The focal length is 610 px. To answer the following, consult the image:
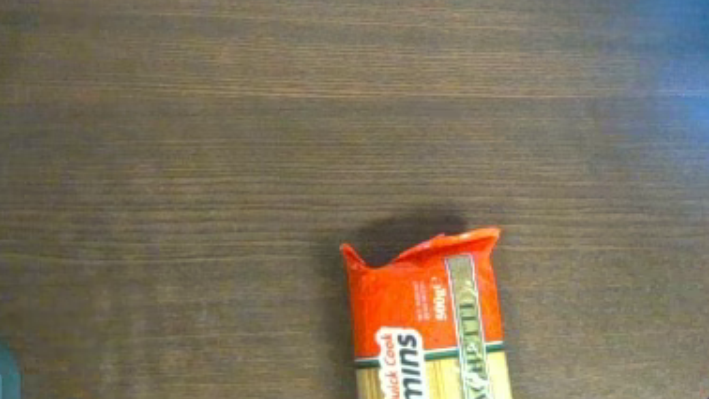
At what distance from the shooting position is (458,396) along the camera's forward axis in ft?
1.037

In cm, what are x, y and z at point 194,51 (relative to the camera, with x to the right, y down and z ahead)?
(-10.5, -9.8, 41.5)

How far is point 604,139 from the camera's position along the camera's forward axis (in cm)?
39.6

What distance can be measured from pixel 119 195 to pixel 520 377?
0.880ft

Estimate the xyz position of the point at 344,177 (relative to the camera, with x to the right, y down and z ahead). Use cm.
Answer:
(-0.6, -1.4, 38.9)

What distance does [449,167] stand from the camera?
0.391 meters

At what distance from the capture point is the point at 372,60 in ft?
1.353

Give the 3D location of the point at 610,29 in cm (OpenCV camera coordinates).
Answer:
(18.1, -12.1, 41.9)

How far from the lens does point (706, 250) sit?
37.4cm

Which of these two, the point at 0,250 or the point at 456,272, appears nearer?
the point at 456,272

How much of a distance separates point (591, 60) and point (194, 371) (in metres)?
0.328

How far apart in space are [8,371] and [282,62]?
9.57 inches

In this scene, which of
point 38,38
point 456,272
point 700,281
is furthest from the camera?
point 38,38

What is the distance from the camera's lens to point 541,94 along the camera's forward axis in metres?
0.405

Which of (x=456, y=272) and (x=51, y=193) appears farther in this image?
(x=51, y=193)

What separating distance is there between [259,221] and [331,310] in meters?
0.070

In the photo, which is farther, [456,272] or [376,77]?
[376,77]

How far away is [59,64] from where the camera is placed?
0.412 metres

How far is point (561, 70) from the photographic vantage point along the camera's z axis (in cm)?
41.0

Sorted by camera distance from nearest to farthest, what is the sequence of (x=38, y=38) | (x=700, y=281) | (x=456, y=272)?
1. (x=456, y=272)
2. (x=700, y=281)
3. (x=38, y=38)

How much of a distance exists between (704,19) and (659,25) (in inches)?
1.39

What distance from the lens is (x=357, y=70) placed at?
0.411 meters

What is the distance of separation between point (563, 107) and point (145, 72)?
0.910 ft
